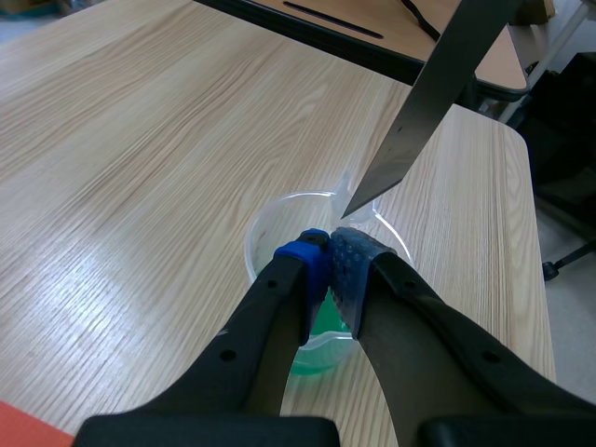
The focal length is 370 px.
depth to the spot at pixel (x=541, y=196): 63 inches
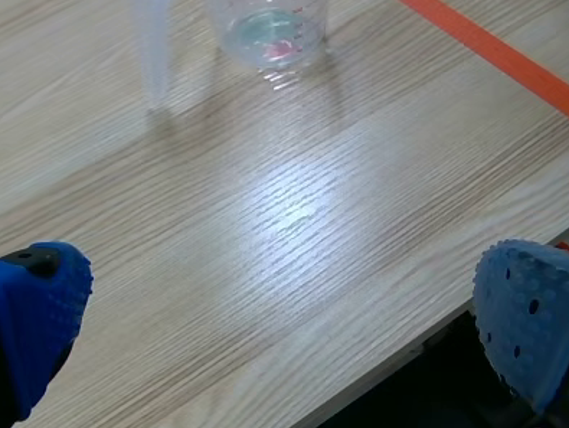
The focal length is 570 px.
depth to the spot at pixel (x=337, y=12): 16 inches
